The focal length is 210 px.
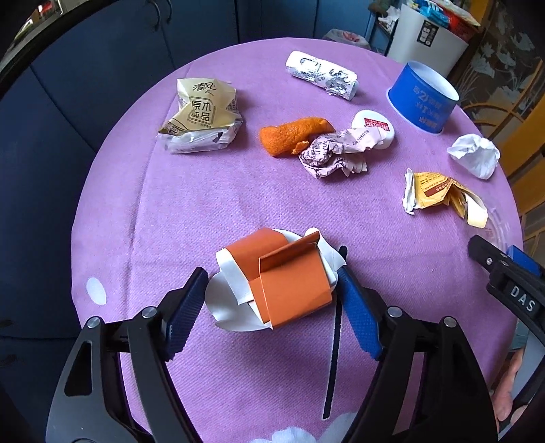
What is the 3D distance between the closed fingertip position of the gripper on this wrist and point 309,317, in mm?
37

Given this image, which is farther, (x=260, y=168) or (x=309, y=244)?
(x=260, y=168)

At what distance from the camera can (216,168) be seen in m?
0.15

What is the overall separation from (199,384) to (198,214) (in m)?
0.11

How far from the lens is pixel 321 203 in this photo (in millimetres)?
137

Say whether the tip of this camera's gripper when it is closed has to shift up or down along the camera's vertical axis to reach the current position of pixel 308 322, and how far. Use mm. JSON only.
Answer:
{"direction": "down", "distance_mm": 26}

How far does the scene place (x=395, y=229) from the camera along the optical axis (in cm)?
13.1

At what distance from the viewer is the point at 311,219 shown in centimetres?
13.3

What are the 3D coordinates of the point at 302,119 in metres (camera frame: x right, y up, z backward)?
(0.022, 0.071, -0.138)

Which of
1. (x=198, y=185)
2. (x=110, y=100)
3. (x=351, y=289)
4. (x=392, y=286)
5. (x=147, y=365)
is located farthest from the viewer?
(x=110, y=100)

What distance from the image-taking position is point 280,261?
0.09 metres

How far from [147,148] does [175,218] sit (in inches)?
3.27

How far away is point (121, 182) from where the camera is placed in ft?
0.48

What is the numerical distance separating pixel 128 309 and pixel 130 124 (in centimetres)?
18.6

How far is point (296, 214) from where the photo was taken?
134mm

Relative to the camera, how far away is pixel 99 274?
0.382 feet

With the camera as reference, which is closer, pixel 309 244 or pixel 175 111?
pixel 309 244

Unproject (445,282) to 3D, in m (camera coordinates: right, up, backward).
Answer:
(0.135, -0.050, -0.115)

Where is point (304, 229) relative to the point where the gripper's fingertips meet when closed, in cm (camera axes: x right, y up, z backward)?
(2.1, 2.8, 0.0)

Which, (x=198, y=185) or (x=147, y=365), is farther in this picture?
(x=198, y=185)

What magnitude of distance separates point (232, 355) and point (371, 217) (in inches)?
4.99

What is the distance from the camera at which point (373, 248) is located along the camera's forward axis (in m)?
0.13

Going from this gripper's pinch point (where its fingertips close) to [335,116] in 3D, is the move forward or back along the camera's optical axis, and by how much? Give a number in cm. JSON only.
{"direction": "forward", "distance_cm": 3.9}

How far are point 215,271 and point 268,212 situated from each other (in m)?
0.05

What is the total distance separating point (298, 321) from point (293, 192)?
0.272ft

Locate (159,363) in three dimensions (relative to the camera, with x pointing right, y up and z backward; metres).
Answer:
(-0.035, -0.045, -0.046)

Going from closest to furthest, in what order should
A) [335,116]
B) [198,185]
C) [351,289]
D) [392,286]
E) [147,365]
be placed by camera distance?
1. [147,365]
2. [351,289]
3. [392,286]
4. [198,185]
5. [335,116]
